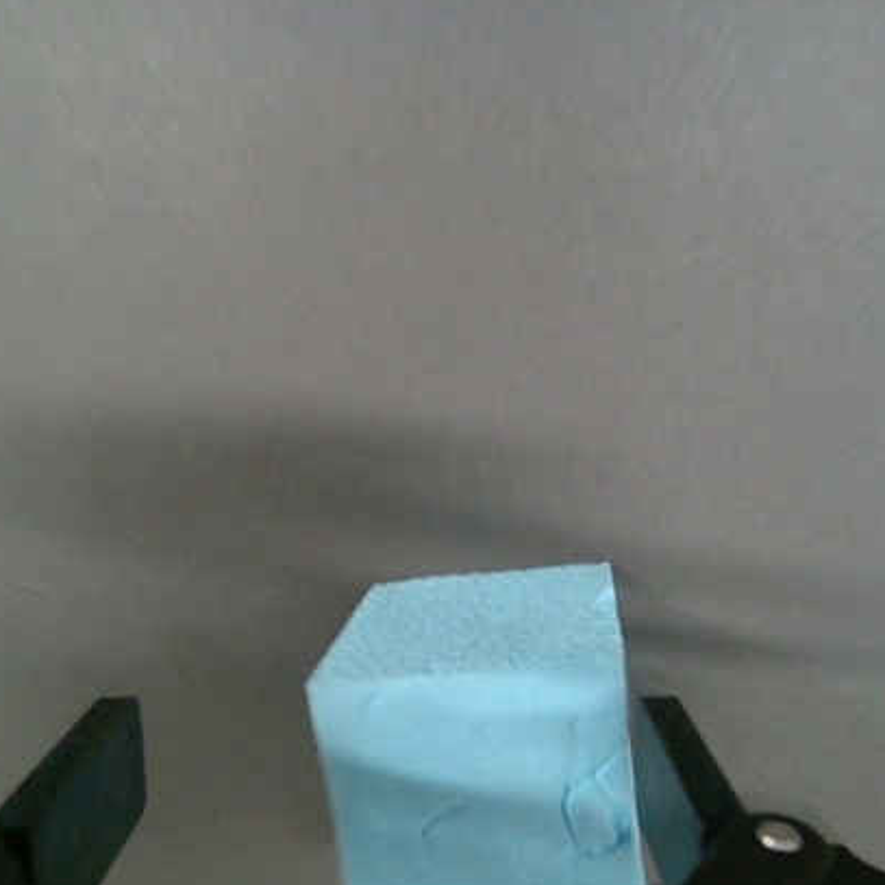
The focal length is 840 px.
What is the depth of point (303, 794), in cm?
21.9
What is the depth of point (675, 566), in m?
0.199
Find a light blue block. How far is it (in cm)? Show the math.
Pixel: (468, 696)
Opposite edges: (326, 779), (629, 751)
Span in pixels = √((629 − 326)² + (779 − 751)²) = 304 px
Real span ≈ 5.2 cm
Depth = focal length × real span / span in pixels = 840 × 5.2 / 304 = 14.4 cm
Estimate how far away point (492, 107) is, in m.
0.191
